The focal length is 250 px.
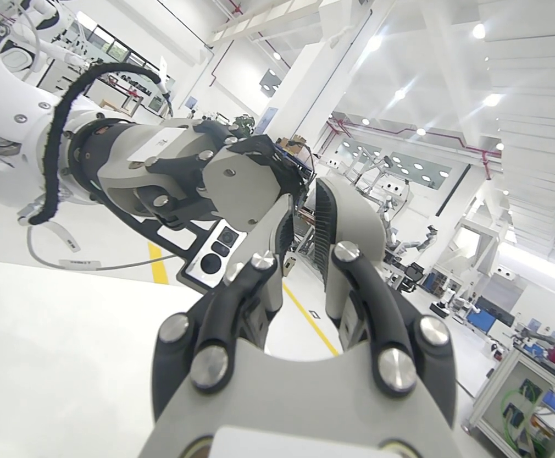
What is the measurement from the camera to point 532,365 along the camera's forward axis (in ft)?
7.19

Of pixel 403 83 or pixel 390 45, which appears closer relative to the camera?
pixel 390 45

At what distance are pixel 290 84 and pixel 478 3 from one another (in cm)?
346.4

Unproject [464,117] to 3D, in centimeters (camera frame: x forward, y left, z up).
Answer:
(498.9, -444.9, 264.9)

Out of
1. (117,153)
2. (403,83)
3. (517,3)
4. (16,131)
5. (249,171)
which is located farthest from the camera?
(403,83)

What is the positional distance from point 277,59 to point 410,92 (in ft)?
13.34

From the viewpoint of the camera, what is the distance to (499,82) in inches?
147.53

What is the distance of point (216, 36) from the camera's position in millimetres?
7014

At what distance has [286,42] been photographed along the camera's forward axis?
20.146 feet

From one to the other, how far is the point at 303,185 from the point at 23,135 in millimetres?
209

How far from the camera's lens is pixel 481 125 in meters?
4.97

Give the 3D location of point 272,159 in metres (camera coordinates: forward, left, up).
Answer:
(0.123, 0.002, 0.037)

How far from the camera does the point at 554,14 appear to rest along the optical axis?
257.1 centimetres

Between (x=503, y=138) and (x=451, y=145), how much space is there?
1.57 metres

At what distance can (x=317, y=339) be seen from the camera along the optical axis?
2.45 m

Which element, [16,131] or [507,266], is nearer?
[16,131]

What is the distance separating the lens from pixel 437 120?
577.4cm

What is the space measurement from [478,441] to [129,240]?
358.9cm

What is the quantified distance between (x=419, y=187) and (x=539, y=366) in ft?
18.20

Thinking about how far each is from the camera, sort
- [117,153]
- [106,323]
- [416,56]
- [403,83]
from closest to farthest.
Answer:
[117,153] → [106,323] → [416,56] → [403,83]

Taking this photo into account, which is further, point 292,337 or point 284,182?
point 292,337

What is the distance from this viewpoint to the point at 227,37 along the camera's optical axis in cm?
654.1

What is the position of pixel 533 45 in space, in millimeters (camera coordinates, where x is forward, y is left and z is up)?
(2996, -4009, 2847)
